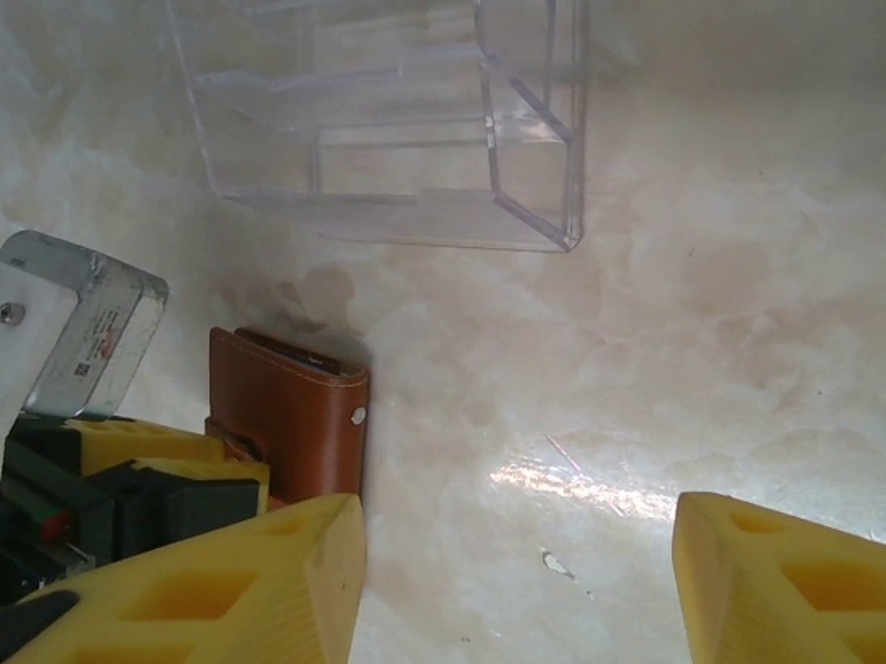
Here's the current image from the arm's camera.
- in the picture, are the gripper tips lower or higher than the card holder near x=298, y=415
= lower
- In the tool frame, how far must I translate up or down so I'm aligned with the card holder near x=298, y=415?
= down 7.1 centimetres
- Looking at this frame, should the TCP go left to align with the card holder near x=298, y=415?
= yes
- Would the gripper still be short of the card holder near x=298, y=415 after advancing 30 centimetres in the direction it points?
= no
